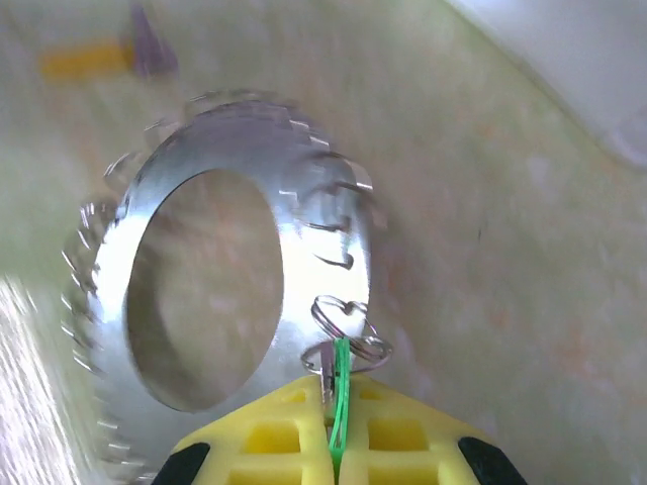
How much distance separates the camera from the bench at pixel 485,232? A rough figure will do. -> 9 inches
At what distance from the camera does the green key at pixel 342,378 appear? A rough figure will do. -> 3 inches
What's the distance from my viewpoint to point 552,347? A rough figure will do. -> 9 inches
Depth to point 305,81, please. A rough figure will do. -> 9 inches
